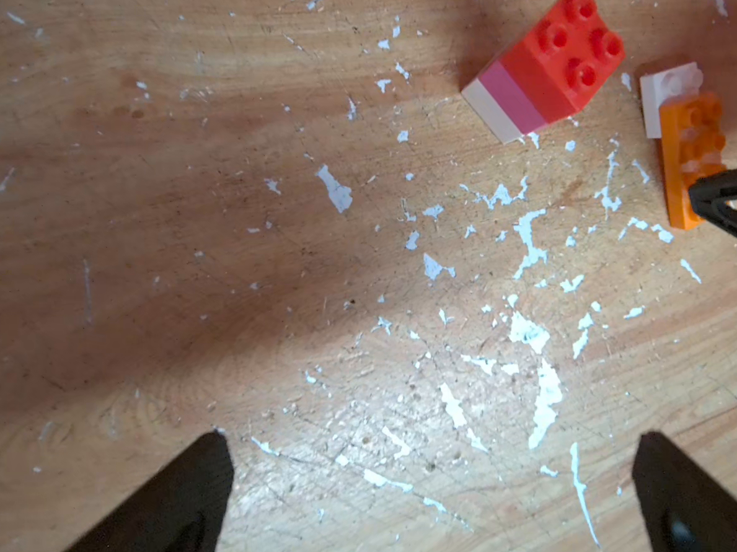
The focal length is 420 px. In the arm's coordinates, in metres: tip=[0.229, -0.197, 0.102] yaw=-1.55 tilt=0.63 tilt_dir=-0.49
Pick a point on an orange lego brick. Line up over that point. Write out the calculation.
Orange lego brick: pixel (690, 119)
Where the gripper would land: (363, 360)
Error right in the picture ≈ 0.165 m
Error up in the picture ≈ 0.106 m
Picture right, in the arm's axes = (cos(yaw), sin(yaw)) = (cos(-1.55), sin(-1.55)) = (0.021, -1.000)
Picture up, in the arm's axes = (-sin(yaw), cos(yaw)) = (1.000, 0.021)
Move = error right · picture right + error up · picture up = 0.165 · (0.021, -1.000) + 0.106 · (1.000, 0.021) = (0.109, -0.163) m
New position = tip + move = (0.229, -0.197) + (0.109, -0.163) = (0.338, -0.360) m
Length of the move = √(0.109² + (-0.163)²) = 0.196 m
Lined up before the move (within 0.02 m)? 0.196 ≥ 0.02, so no
